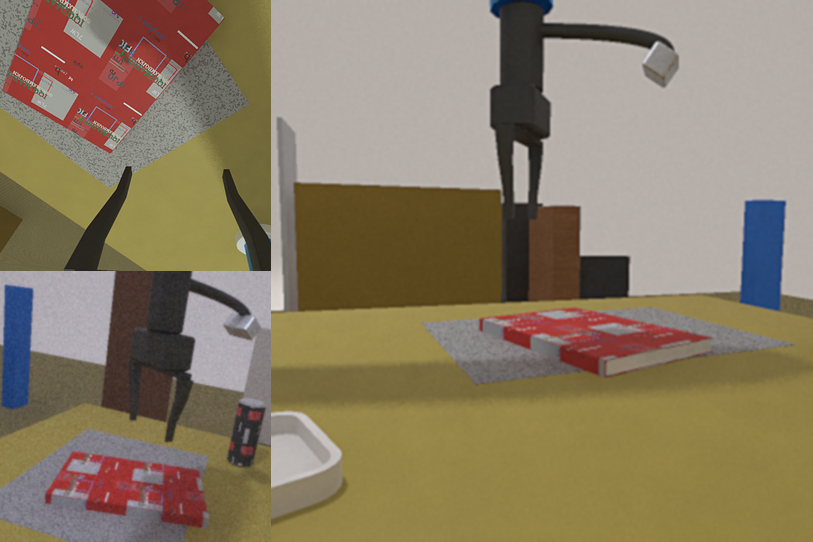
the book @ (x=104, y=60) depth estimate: 259 mm
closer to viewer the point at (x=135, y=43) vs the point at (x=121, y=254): the point at (x=135, y=43)
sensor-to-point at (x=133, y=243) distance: 514 mm
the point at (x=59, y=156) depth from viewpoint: 388 mm
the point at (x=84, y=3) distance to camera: 230 mm
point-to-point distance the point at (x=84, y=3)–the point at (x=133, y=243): 479 mm
